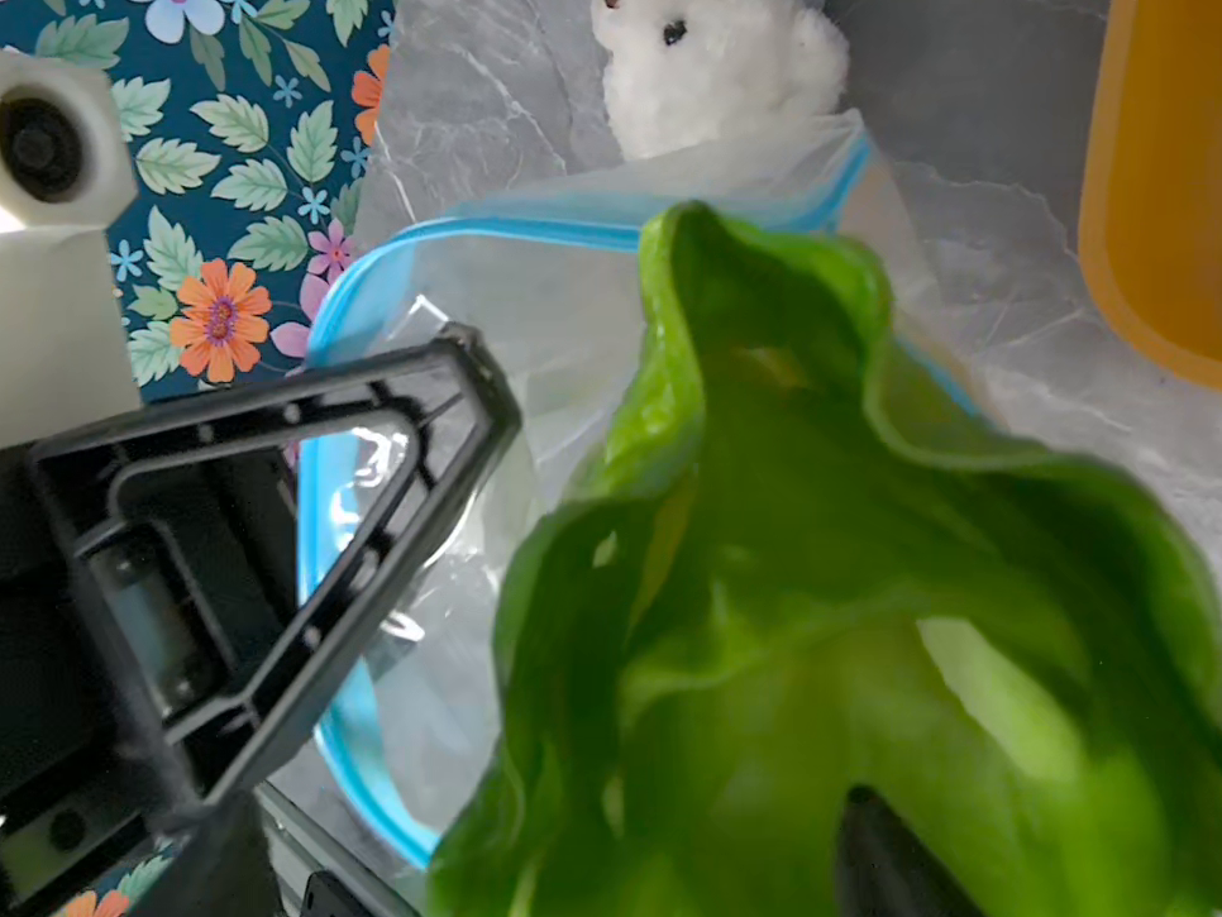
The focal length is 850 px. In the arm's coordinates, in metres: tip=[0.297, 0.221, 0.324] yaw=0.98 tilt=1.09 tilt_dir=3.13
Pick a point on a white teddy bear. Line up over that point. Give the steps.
White teddy bear: pixel (719, 9)
Where the gripper would land: (1177, 756)
Gap right in the image ≈ -0.092 m
Gap up in the image ≈ 0.300 m
Image right, in the arm's axes = (cos(yaw), sin(yaw)) = (cos(0.98), sin(0.98)) = (0.557, 0.830)
Image up, in the arm's axes = (-sin(yaw), cos(yaw)) = (-0.830, 0.557)
Move = gap right × image right + gap up × image up = -0.092 × (0.557, 0.830) + 0.300 × (-0.830, 0.557) = (-0.300, 0.091) m
Goal = tip + move = (0.297, 0.221) + (-0.300, 0.091) = (-0.003, 0.312) m
Distance to move = √((-0.300)² + 0.091²) = 0.313 m
Lined up before the move (within 0.02 m)? 0.313 ≥ 0.02, so no
